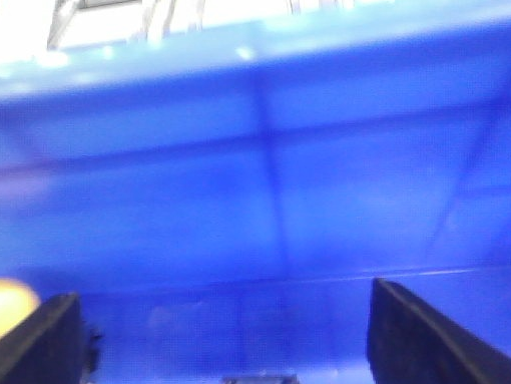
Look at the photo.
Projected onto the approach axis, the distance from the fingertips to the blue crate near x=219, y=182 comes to 6 cm.
